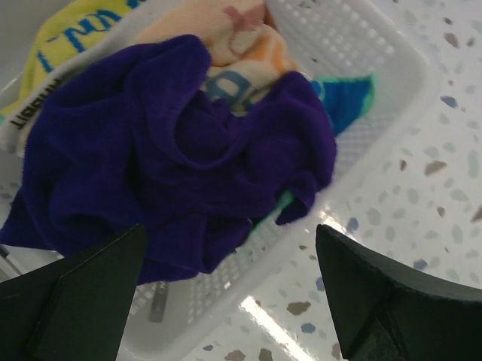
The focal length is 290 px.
1. Give the straight-line distance between the purple towel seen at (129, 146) and the tool tip. I need it in metres. Number only.
0.096
